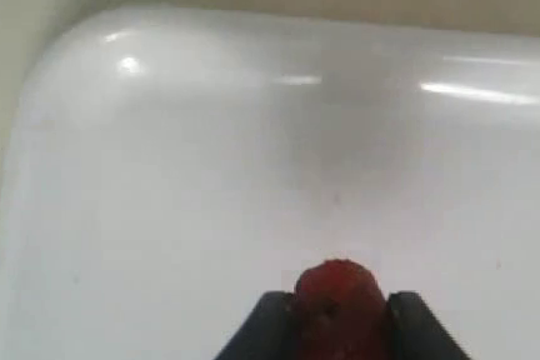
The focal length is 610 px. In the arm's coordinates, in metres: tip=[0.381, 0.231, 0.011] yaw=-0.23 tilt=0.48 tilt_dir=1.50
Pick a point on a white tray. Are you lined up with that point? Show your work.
White tray: at (539, 184)
Where the gripper would land: (336, 329)
Gap right in the image ≈ 0.049 m
Gap up in the image ≈ 0.033 m
Image right, in the arm's axes = (cos(yaw), sin(yaw)) = (cos(-0.23), sin(-0.23)) = (0.974, -0.228)
Image up, in the arm's axes = (-sin(yaw), cos(yaw)) = (0.228, 0.974)
Move = gap right × image right + gap up × image up = 0.049 × (0.974, -0.228) + 0.033 × (0.228, 0.974) = (0.055, 0.021) m
Target = tip + move = (0.381, 0.231) + (0.055, 0.021) = (0.436, 0.252) m
Distance to move = √(0.055² + 0.021²) = 0.059 m
Lined up (within 0.02 m)? 0.059 ≥ 0.02, so no
